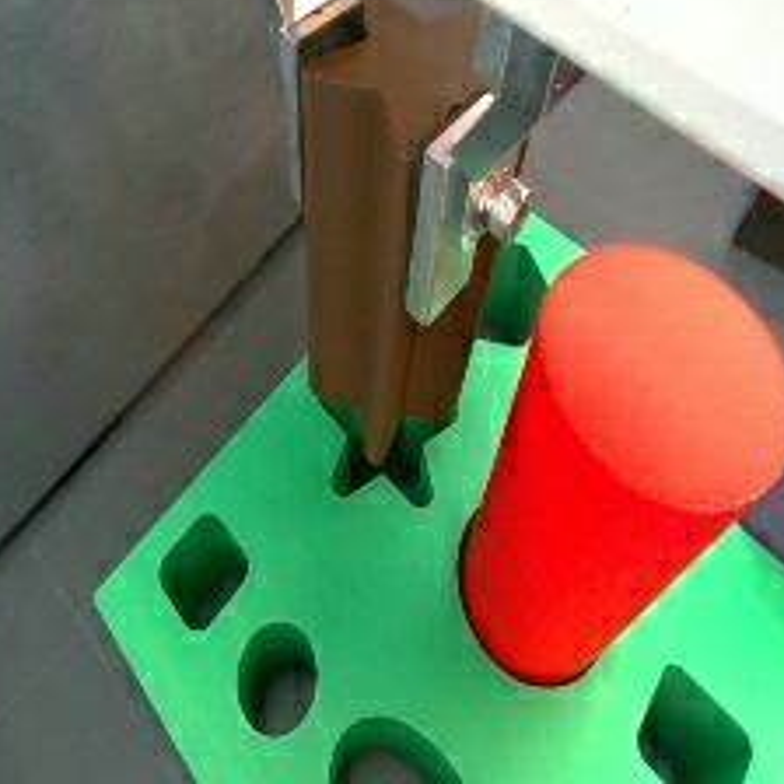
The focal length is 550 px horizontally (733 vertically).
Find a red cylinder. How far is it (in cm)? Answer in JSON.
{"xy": [652, 407], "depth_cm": 10.6}
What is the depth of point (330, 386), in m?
0.181
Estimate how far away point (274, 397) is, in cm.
23.0
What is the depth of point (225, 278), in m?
0.313
